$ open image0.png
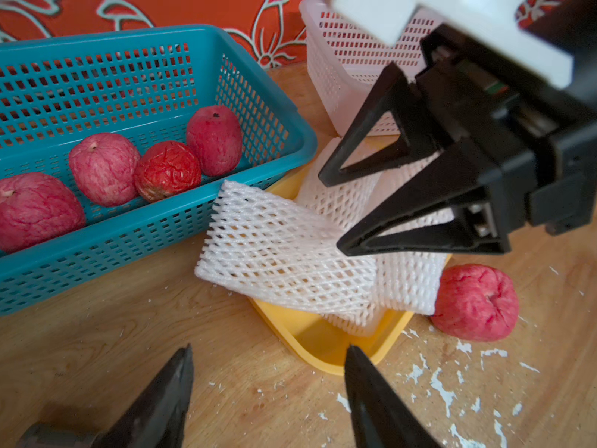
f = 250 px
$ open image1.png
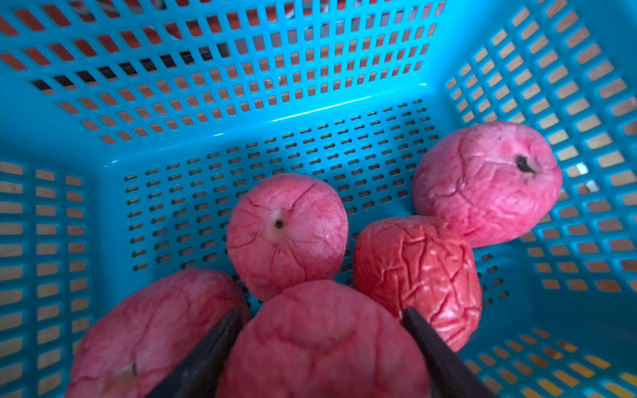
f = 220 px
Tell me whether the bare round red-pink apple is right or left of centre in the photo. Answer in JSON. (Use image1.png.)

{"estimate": "right"}

